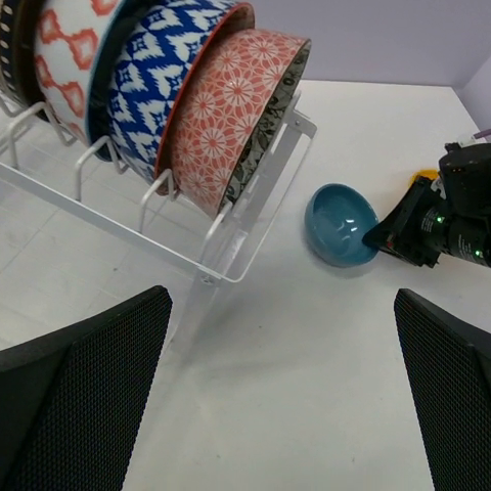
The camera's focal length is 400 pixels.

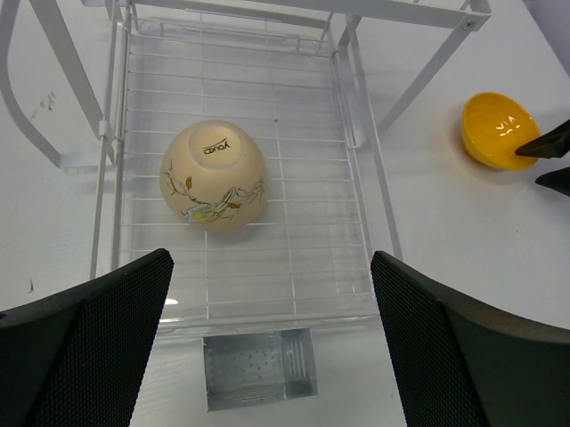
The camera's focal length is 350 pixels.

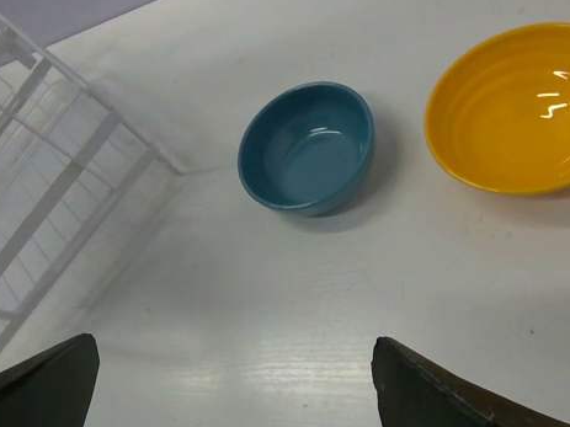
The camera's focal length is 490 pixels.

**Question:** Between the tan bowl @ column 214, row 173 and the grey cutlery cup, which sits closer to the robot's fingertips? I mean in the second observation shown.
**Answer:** the tan bowl

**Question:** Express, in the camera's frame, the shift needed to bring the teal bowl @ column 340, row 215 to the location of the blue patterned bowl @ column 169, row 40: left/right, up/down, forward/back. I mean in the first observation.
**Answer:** 12 centimetres left, then 5 centimetres up, then 39 centimetres back

